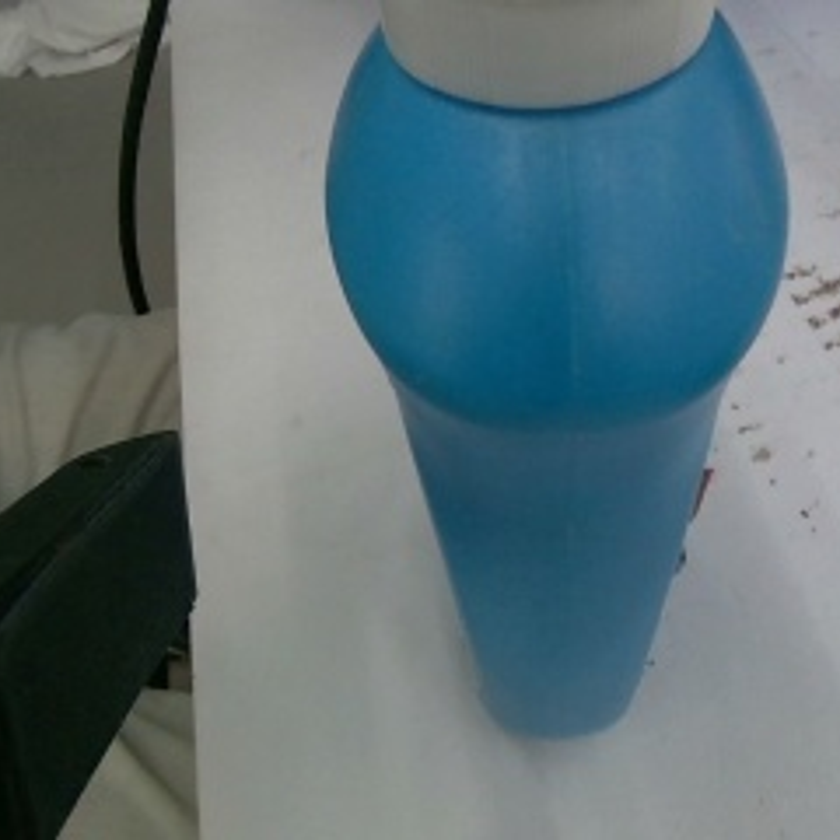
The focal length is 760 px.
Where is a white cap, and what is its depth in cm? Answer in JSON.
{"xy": [516, 54], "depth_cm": 6.2}
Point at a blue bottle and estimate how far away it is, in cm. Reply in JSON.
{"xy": [558, 236], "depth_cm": 6.8}
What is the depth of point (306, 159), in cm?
34.5
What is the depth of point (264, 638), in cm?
22.4
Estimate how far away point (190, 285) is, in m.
0.309
